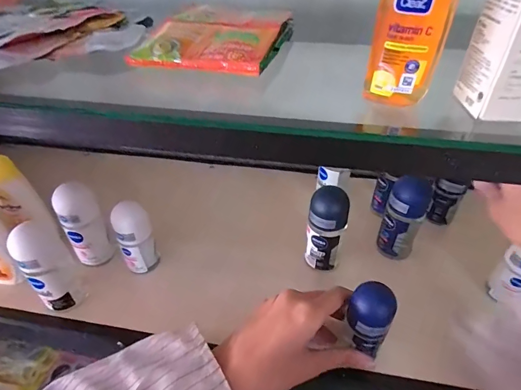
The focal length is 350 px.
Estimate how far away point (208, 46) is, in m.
0.26
